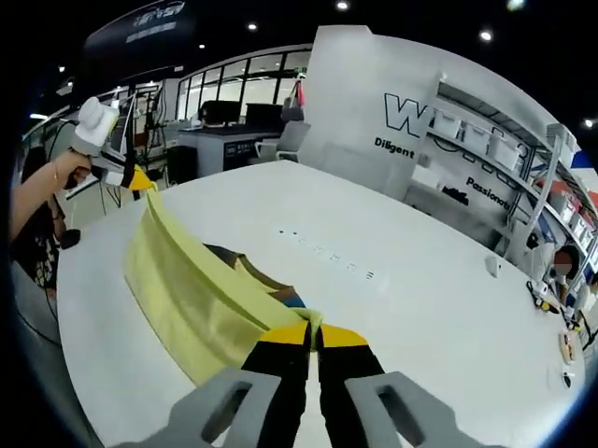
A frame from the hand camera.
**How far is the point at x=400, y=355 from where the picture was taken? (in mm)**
Approx. 266 millimetres

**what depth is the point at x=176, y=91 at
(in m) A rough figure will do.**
Approx. 3.27 metres

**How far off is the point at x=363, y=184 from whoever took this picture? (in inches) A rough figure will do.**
Approx. 43 inches

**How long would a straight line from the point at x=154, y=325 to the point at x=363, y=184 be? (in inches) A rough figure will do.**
Approx. 45 inches

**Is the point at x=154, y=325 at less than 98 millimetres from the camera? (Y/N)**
N

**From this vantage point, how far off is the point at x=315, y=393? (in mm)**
Approx. 200 millimetres

